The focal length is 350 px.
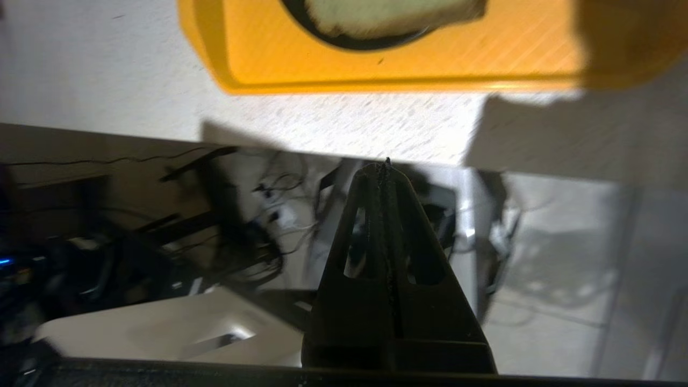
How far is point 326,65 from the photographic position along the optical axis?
322 millimetres

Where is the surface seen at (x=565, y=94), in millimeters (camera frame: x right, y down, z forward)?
(157, -70, 241)

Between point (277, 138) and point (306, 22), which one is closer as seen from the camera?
point (306, 22)

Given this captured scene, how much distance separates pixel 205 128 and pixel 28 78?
1.457 ft

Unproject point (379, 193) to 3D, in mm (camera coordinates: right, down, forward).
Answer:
(11, 0, 108)

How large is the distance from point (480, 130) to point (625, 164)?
0.100 meters

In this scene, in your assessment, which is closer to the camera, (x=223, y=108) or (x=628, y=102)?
(x=628, y=102)

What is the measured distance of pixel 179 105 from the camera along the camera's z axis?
0.437 metres

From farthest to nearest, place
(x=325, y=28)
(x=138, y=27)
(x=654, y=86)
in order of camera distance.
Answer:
(x=138, y=27), (x=325, y=28), (x=654, y=86)

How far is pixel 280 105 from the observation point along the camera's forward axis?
1.189ft

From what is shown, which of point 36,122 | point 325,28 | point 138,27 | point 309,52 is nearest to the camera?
point 325,28

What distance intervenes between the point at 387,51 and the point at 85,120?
52.3cm

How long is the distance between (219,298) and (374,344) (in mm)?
466

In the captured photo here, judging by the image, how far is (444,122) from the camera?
0.937 feet

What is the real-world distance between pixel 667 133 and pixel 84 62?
68.2 centimetres

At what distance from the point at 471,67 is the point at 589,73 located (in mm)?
77

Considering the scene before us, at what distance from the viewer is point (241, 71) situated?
376 millimetres

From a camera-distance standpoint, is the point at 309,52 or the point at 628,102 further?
the point at 309,52

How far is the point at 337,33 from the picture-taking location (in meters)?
0.287

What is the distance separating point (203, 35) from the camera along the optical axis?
14.19 inches

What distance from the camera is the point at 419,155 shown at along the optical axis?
303mm

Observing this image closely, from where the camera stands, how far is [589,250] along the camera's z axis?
0.916 meters

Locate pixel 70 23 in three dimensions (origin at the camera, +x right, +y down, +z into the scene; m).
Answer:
(-0.400, -0.250, 0.501)
